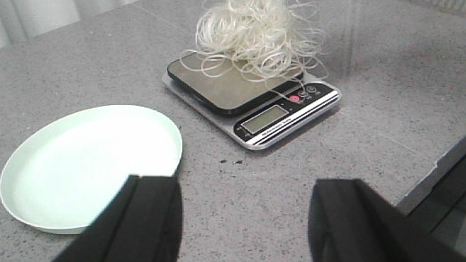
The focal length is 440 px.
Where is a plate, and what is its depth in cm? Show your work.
Position in the image: (71, 168)
Edges: (9, 212), (164, 116)
Apparent size = sqrt((164 - 9)^2 + (212 - 116)^2) = 182 px
Actual size ≈ 18.0 cm
Depth = focal length * actual size / apparent size = 440 * 18.0 / 182 = 43.5 cm
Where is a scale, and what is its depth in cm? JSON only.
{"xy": [257, 114], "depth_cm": 49.9}
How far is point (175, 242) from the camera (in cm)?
10.4
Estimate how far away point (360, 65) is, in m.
0.614
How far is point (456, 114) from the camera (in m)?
0.511
